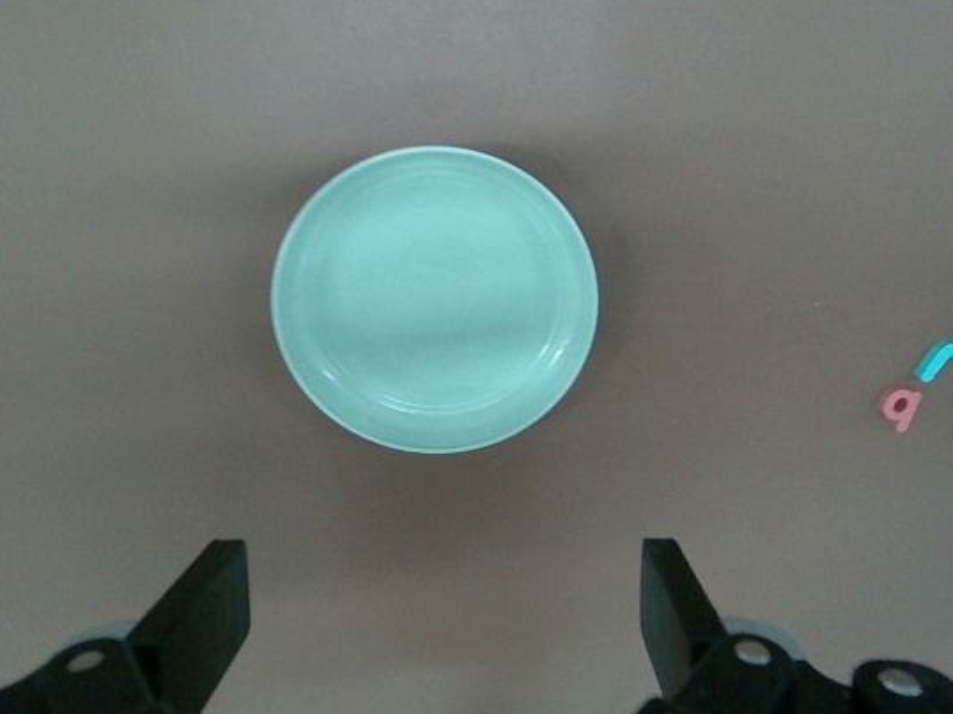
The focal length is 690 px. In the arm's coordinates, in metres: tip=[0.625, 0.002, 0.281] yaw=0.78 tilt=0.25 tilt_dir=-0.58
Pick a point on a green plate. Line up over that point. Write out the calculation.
Green plate: pixel (434, 287)
Going straight down, the gripper lands at: (447, 248)
Gap right in the picture ≈ -0.009 m
Gap up in the picture ≈ -0.025 m
Picture right, in the arm's axes = (cos(yaw), sin(yaw)) = (cos(0.78), sin(0.78)) = (0.711, 0.703)
Picture up, in the arm's axes = (-sin(yaw), cos(yaw)) = (-0.703, 0.711)
Move = gap right × picture right + gap up × picture up = -0.009 × (0.711, 0.703) + (-0.025) × (-0.703, 0.711) = (0.011, -0.024) m
Goal = tip + move = (0.625, 0.002) + (0.011, -0.024) = (0.636, -0.022) m
Length of the move = √(0.011² + (-0.024)²) = 0.026 m
Lined up before moving (within 0.02 m)? 0.026 ≥ 0.02, so no
